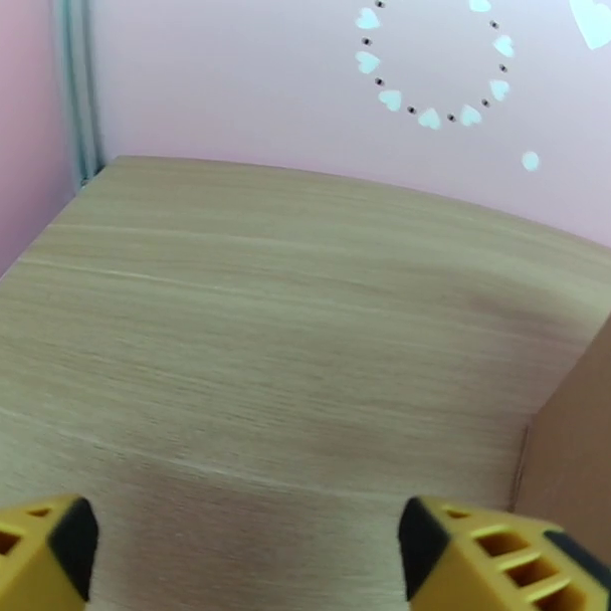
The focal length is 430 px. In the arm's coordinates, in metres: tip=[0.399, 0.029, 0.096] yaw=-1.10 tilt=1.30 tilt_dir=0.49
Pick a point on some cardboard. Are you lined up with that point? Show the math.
Cardboard: pixel (580, 465)
Going straight down, the gripper lands at: (257, 581)
Error right in the image ≈ 0.133 m
Error up in the image ≈ 0.011 m
Image right, in the arm's axes = (cos(yaw), sin(yaw)) = (cos(-1.10), sin(-1.10)) = (0.454, -0.891)
Image up, in the arm's axes = (-sin(yaw), cos(yaw)) = (0.891, 0.454)
Move = error right × image right + error up × image up = 0.133 × (0.454, -0.891) + 0.011 × (0.891, 0.454) = (0.070, -0.114) m
Goal = tip + move = (0.399, 0.029) + (0.070, -0.114) = (0.469, -0.085) m
Distance to move = √(0.070² + (-0.114)²) = 0.134 m
Lined up (within 0.02 m)? 0.134 ≥ 0.02, so no
